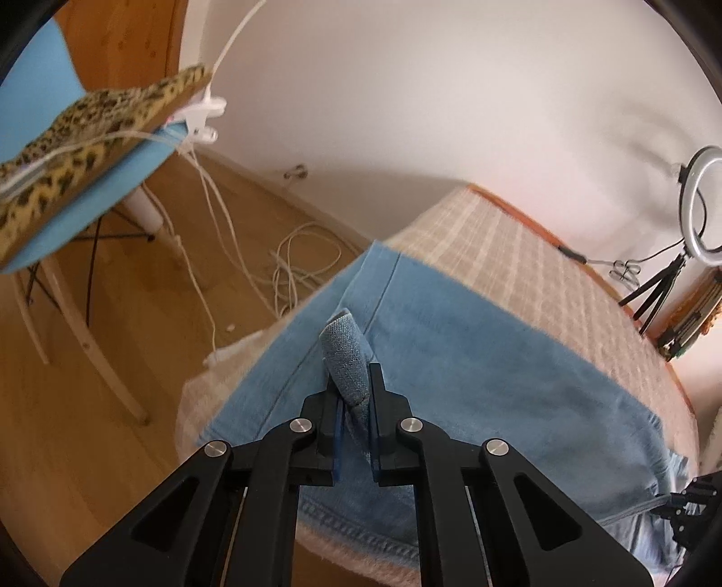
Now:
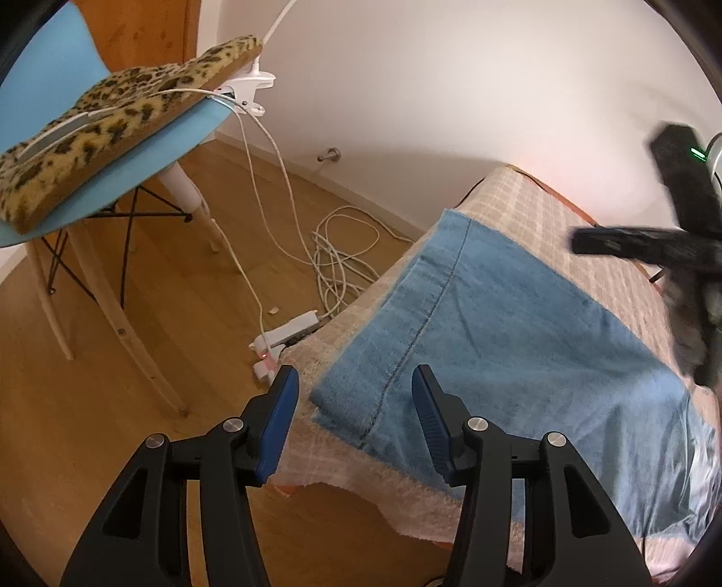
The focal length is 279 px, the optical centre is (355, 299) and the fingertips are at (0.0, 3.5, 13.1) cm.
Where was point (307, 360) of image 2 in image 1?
[201, 393]
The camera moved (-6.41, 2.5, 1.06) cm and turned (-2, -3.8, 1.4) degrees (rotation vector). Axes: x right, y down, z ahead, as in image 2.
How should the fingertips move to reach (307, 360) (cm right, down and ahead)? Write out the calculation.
In image 1: (201, 393)
Lens distortion: too large to triangulate
Estimated depth ≈ 16.1 cm
Right of the camera = (x - centre x) × depth / focal length = (307 - 355) × 16.1 / 279 = -2.8 cm
Down from the camera = (y - centre y) × depth / focal length = (360 - 299) × 16.1 / 279 = 3.5 cm
Offset = (right, down, depth) - fingertips = (-2.8, 3.5, 16.1) - (0.0, 3.5, 13.1) = (-2.8, 0.0, 3.0) cm
Is that point where the fingertips would close? no
